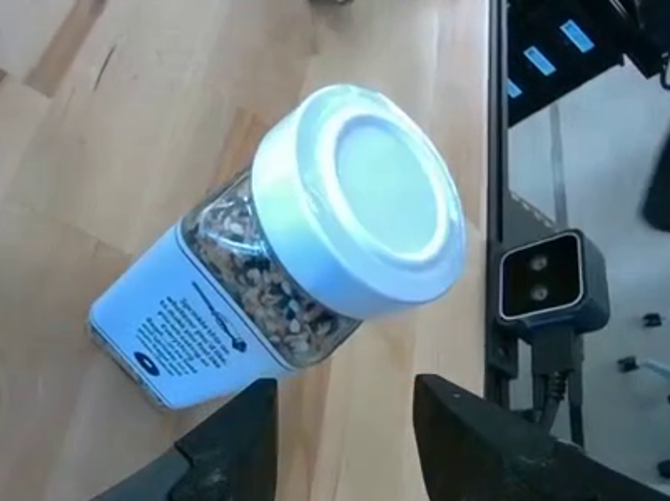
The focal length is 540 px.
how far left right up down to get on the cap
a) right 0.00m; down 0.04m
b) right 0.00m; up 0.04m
b)
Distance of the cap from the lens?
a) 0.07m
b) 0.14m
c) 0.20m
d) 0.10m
d)
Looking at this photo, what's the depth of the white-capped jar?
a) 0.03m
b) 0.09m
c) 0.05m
b)
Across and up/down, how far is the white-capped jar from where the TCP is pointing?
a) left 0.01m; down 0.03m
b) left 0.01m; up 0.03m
b)
